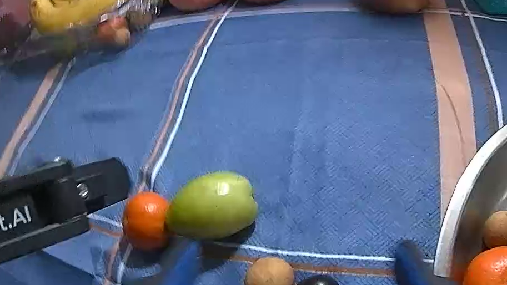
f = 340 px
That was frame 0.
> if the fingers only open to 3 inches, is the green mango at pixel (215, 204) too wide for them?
No
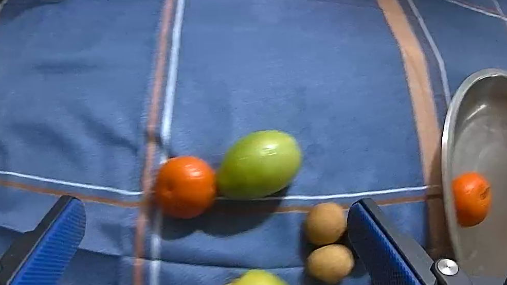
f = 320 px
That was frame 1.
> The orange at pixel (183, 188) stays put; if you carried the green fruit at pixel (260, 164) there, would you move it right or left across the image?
left
